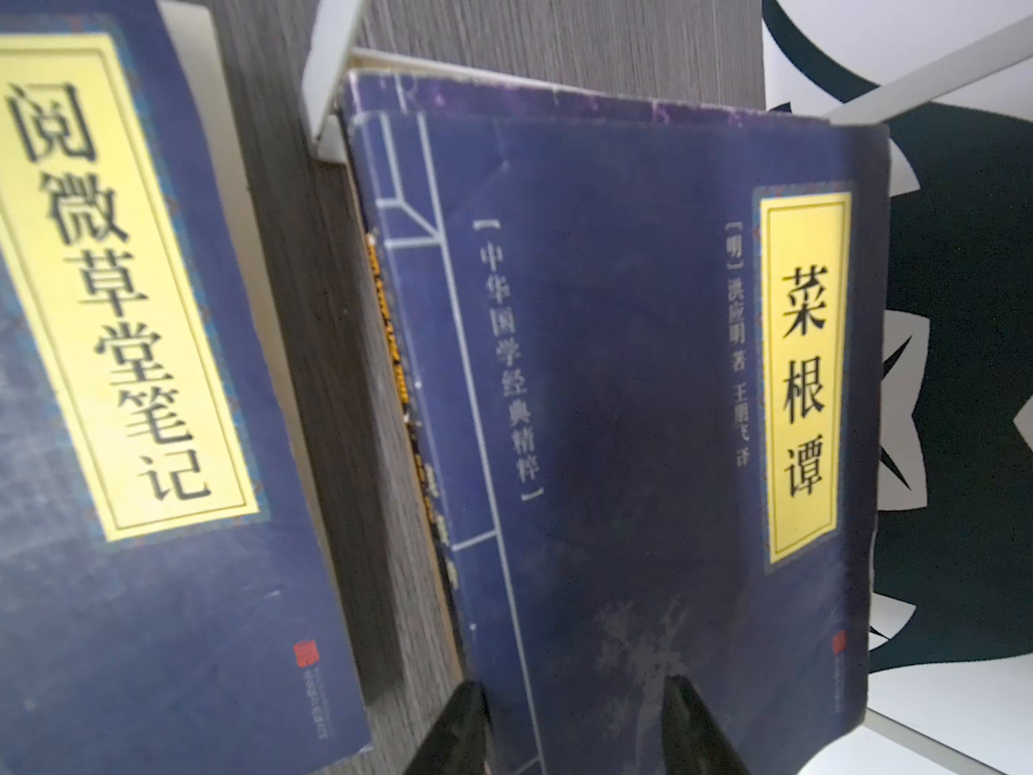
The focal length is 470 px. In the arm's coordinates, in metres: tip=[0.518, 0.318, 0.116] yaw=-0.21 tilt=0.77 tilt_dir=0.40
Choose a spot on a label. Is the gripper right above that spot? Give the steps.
Label: at (803, 225)
Spot straight below the gripper: (553, 681)
Offset right in the image ≈ 0.064 m
Offset up in the image ≈ 0.097 m
Image right, in the arm's axes = (cos(yaw), sin(yaw)) = (cos(-0.21), sin(-0.21)) = (0.978, -0.208)
Image up, in the arm's axes = (-sin(yaw), cos(yaw)) = (0.208, 0.978)
Move = offset right · image right + offset up · image up = 0.064 · (0.978, -0.208) + 0.097 · (0.208, 0.978) = (0.083, 0.082) m
Goal = tip + move = (0.518, 0.318) + (0.083, 0.082) = (0.601, 0.400) m
Length of the move = √(0.083² + 0.082²) = 0.117 m
Lined up (within 0.02 m)? 0.117 ≥ 0.02, so no
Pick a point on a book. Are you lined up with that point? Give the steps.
Book: at (629, 260)
Spot straight below the gripper: (553, 681)
Offset right in the image ≈ 0.014 m
Offset up in the image ≈ 0.083 m
Image right, in the arm's axes = (cos(yaw), sin(yaw)) = (cos(-0.21), sin(-0.21)) = (0.978, -0.208)
Image up, in the arm's axes = (-sin(yaw), cos(yaw)) = (0.208, 0.978)
Move = offset right · image right + offset up · image up = 0.014 · (0.978, -0.208) + 0.083 · (0.208, 0.978) = (0.031, 0.078) m
Goal = tip + move = (0.518, 0.318) + (0.031, 0.078) = (0.549, 0.396) m
Length of the move = √(0.031² + 0.078²) = 0.084 m
Lined up (within 0.02 m)? 0.084 ≥ 0.02, so no
